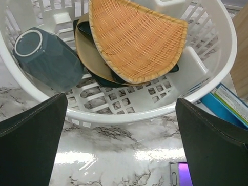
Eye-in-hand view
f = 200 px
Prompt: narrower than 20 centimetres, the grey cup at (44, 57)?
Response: yes

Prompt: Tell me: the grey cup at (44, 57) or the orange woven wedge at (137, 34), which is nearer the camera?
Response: the grey cup

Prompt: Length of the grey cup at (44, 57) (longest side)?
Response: 12.5 centimetres

